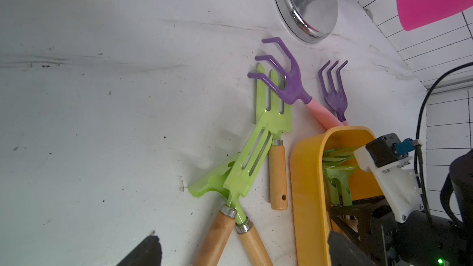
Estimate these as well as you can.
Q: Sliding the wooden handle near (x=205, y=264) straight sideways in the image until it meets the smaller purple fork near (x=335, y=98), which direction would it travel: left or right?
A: right
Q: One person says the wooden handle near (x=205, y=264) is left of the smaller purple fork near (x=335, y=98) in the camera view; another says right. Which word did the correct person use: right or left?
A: left
